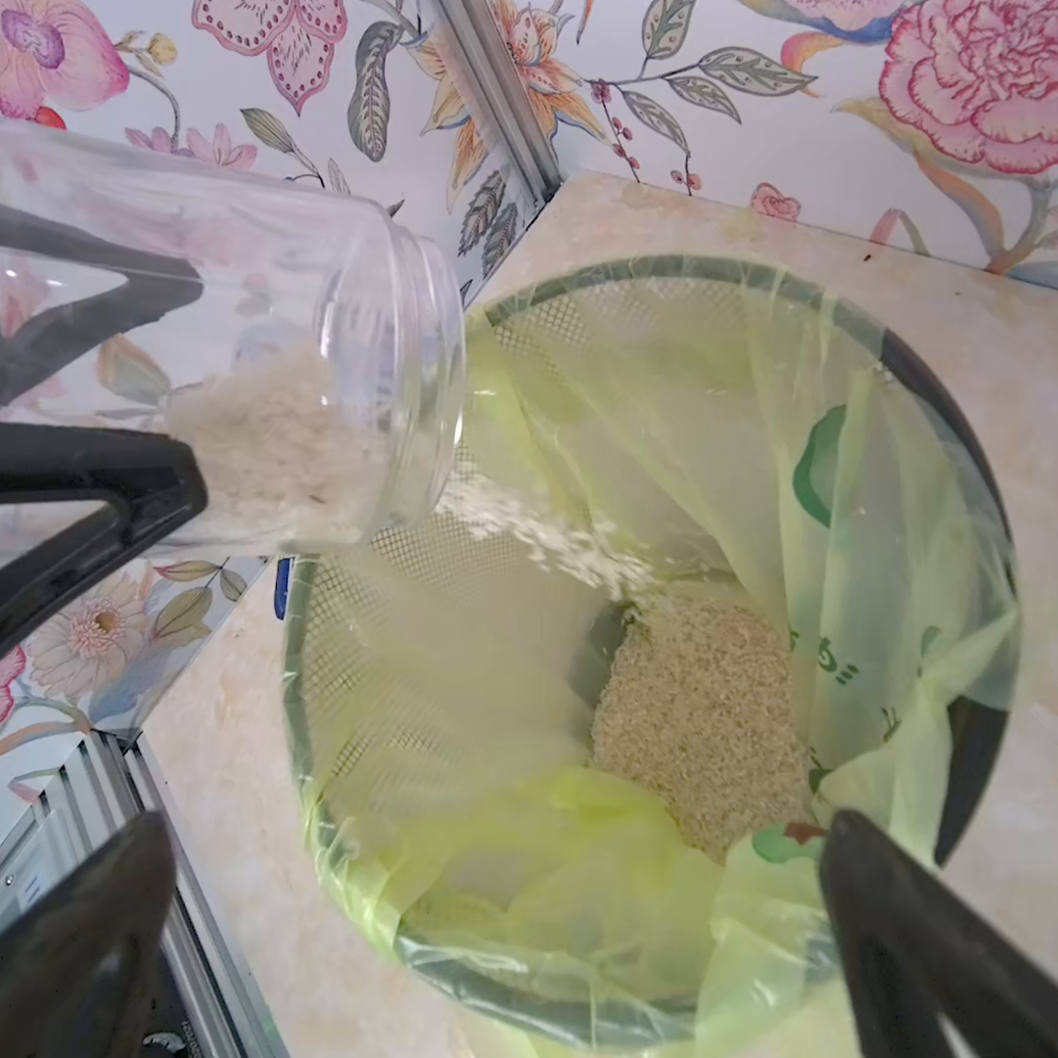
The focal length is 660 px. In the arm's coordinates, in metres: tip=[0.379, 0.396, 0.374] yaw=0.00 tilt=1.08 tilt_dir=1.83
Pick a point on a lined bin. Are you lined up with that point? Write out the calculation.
Lined bin: at (922, 389)
Where the gripper would land if it went straight down: (767, 914)
Gap right in the picture: about 0.091 m
Gap up in the picture: about 0.111 m
Picture right, in the arm's axes = (cos(yaw), sin(yaw)) = (cos(0.00), sin(0.00)) = (1.000, 0.000)
Picture up, in the arm's axes = (-sin(yaw), cos(yaw)) = (0.000, 1.000)
Move = gap right * picture right + gap up * picture up = 0.091 * (1.000, 0.000) + 0.111 * (0.000, 1.000) = (0.091, 0.111) m
Goal = tip + move = (0.379, 0.396) + (0.091, 0.111) = (0.470, 0.507) m
Length of the move = sqrt(0.091^2 + 0.111^2) = 0.144 m
Lined up (within 0.02 m)? 0.144 >= 0.02, so no
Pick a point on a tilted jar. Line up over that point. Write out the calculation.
Tilted jar: at (145, 329)
Where the gripper would land if it went straight down: (767, 914)
Gap right in the picture: about -0.047 m
Gap up in the picture: about 0.074 m
Picture right, in the arm's axes = (cos(yaw), sin(yaw)) = (cos(0.00), sin(0.00)) = (1.000, 0.000)
Picture up, in the arm's axes = (-sin(yaw), cos(yaw)) = (0.000, 1.000)
Move = gap right * picture right + gap up * picture up = -0.047 * (1.000, 0.000) + 0.074 * (0.000, 1.000) = (-0.047, 0.074) m
Goal = tip + move = (0.379, 0.396) + (-0.047, 0.074) = (0.332, 0.470) m
Length of the move = sqrt((-0.047)^2 + 0.074^2) = 0.088 m
Lined up before the move (within 0.02 m)? 0.088 >= 0.02, so no
